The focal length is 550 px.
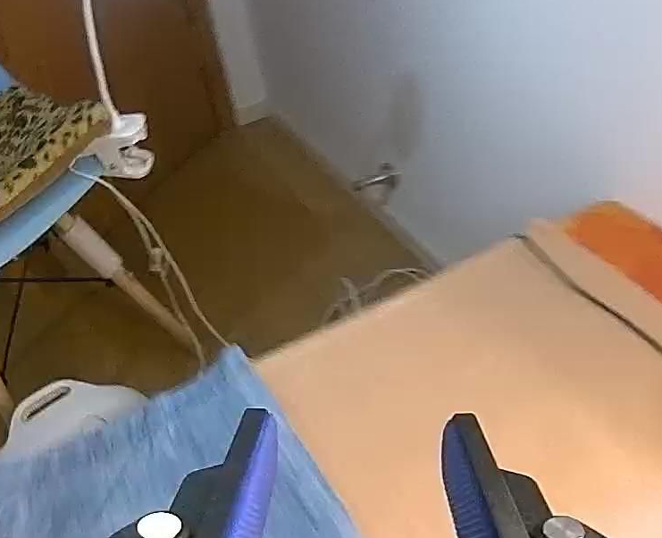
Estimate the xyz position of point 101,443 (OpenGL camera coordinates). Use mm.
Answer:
(-163, -122, -349)

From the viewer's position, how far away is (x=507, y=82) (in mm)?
595

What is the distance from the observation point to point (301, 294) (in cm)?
98.3

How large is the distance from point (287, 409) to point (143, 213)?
1.10 m

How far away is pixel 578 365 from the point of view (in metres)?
0.34

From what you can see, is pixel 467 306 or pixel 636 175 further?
pixel 636 175

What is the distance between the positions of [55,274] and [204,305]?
361mm

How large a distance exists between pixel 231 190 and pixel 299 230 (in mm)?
284

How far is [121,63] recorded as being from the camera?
1267 mm

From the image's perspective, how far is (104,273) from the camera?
0.77 meters

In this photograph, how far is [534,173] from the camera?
2.035ft

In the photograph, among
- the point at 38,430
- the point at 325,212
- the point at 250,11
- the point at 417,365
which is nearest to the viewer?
the point at 417,365

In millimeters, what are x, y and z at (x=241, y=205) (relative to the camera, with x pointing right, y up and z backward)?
(-209, 147, -1262)

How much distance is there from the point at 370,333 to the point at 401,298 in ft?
0.14

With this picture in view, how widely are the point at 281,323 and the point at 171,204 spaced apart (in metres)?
0.57

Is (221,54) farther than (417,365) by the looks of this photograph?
Yes

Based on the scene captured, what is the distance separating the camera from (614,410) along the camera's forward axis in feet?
1.00

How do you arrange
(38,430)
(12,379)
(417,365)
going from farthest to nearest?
1. (12,379)
2. (38,430)
3. (417,365)

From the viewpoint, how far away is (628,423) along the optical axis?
0.965 ft

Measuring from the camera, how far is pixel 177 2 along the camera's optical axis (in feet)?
4.38

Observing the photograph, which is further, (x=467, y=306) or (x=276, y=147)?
(x=276, y=147)

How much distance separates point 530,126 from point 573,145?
0.07 meters

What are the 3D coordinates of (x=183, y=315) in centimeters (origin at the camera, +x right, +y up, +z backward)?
(-27.8, -8.8, -100.4)
